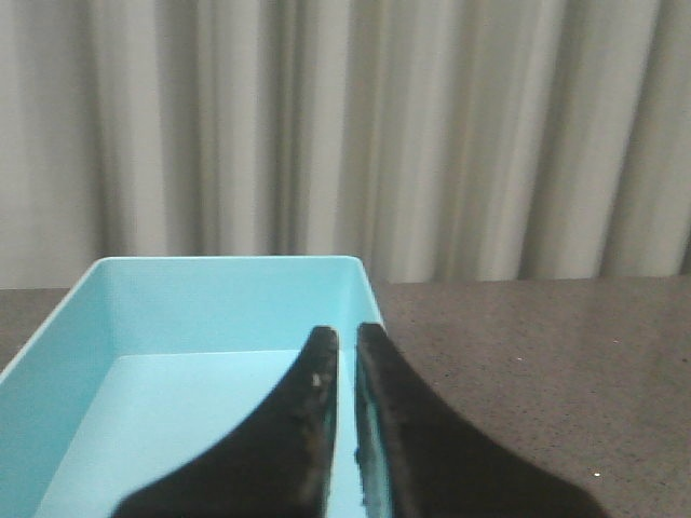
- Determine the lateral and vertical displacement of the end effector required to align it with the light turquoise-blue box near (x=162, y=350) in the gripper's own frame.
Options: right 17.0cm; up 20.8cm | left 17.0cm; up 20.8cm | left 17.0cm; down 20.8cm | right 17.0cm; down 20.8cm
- left 17.0cm; down 20.8cm
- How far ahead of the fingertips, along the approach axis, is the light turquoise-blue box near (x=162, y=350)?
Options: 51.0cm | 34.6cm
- 34.6cm
